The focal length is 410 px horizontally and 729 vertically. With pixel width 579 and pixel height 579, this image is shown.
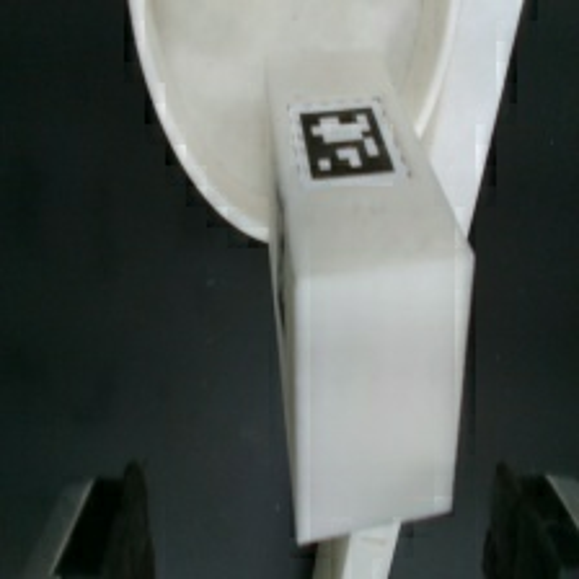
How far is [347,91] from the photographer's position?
11.7cm

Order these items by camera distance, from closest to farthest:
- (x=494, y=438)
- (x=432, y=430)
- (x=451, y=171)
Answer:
(x=432, y=430) < (x=451, y=171) < (x=494, y=438)

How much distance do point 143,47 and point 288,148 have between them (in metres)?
0.05

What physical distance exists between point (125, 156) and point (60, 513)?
3.93 inches

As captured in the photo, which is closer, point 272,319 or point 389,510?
point 389,510

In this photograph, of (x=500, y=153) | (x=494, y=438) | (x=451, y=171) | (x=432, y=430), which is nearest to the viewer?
(x=432, y=430)

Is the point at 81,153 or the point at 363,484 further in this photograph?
the point at 81,153

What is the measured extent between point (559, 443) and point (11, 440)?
0.867ft

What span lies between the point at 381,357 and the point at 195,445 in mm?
127

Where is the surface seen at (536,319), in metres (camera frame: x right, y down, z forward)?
(0.116, 0.009, 0.195)

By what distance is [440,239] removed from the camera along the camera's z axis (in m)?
0.08

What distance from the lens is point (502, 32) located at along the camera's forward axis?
0.13 metres

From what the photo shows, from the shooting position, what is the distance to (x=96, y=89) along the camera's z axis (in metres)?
0.15

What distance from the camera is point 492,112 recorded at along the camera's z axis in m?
0.14

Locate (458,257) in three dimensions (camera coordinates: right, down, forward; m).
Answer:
(0.032, -0.003, 0.080)

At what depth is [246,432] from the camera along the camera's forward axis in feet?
0.62

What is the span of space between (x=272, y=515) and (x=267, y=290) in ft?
0.23

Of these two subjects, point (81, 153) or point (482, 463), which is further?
point (482, 463)

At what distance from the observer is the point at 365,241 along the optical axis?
0.08 metres

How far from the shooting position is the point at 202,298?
17.2 centimetres

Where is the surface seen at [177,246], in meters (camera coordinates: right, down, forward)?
(-0.047, -0.009, 0.166)

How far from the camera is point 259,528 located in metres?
0.20
